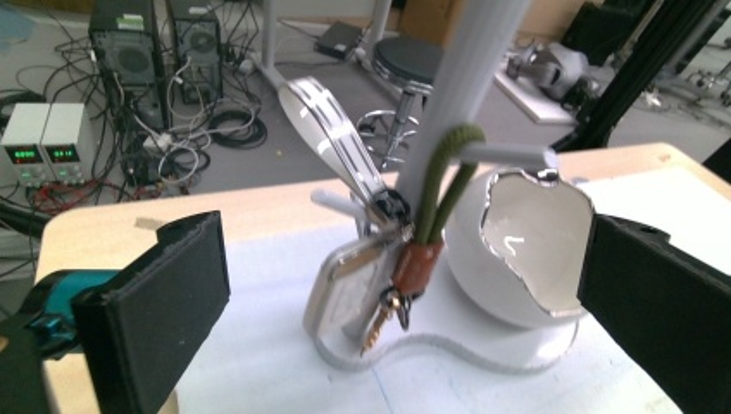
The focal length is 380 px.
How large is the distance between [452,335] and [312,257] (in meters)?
0.135

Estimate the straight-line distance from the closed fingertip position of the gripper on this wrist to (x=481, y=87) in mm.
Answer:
63

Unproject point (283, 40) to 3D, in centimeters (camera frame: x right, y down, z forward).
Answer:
(-46.5, -94.0, 210.7)

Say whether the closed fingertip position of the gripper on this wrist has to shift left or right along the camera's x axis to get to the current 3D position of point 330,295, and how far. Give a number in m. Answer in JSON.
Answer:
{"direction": "left", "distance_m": 0.027}

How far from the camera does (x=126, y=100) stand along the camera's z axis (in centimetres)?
121.8

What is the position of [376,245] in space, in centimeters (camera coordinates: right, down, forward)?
(0.5, 1.9, 18.3)

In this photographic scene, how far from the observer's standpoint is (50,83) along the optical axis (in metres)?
1.426

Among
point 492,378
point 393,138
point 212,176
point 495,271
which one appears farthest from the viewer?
point 393,138

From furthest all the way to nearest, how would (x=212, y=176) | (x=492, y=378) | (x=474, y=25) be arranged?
(x=212, y=176) > (x=492, y=378) > (x=474, y=25)

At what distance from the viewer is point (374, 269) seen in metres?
0.198

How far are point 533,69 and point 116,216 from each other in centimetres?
239.7

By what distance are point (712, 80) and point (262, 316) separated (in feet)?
13.787

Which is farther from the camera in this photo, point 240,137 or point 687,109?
point 687,109

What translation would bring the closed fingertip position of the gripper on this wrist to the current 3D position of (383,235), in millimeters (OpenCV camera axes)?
(-1, 6, 67)

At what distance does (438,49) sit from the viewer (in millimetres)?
1271

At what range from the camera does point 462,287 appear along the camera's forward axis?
0.304m

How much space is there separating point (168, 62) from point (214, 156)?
0.424 metres

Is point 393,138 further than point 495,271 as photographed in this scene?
Yes

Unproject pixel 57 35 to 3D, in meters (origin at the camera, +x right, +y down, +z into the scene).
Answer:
(-1.382, -0.770, 1.667)

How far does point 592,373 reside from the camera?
0.316m

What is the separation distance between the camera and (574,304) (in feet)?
0.956

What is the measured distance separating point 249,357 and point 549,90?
2393 mm

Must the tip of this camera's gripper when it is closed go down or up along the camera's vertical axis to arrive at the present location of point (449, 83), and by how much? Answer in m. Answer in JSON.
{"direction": "up", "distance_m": 0.052}

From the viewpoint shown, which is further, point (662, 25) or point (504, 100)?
point (504, 100)

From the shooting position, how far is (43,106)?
110.2 centimetres

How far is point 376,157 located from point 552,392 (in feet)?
4.036

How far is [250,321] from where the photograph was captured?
0.283m
